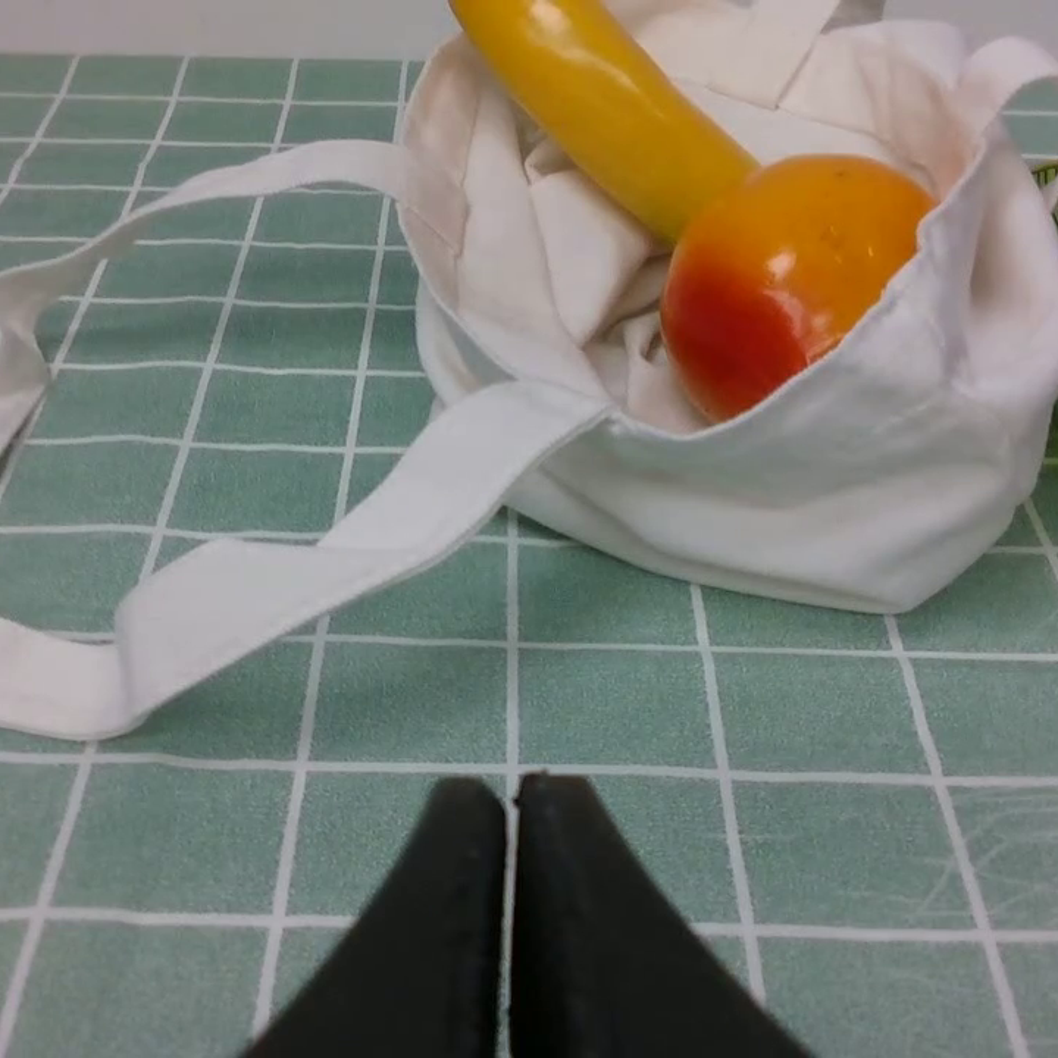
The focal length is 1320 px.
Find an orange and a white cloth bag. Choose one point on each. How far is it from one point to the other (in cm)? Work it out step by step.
Orange: pixel (795, 247), depth ≈ 32.2 cm
White cloth bag: pixel (835, 501), depth ≈ 29.8 cm
Difference in the image plane ≈ 6.3 cm
Depth difference = 32.2 − 29.8 = 2.4 cm
Total distance = √(difference in the image plane² + depth difference²) = √(6.3² + 2.4²) = 6.7 cm
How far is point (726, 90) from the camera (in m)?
0.428
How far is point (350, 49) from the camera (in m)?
0.584
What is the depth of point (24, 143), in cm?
52.0
